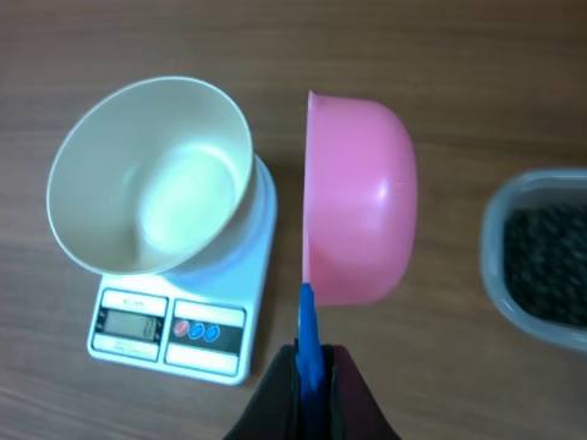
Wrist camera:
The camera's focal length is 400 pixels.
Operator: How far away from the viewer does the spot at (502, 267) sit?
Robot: 10.0 inches.
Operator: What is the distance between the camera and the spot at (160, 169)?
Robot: 14.8 inches.
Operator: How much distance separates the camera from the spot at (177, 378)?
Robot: 13.8 inches.
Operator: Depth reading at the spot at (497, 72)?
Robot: 14.9 inches.
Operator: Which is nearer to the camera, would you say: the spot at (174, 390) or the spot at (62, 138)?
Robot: The spot at (174, 390).
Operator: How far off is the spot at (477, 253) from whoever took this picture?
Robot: 12.9 inches.
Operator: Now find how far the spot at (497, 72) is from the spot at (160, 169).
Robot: 13.4 inches.
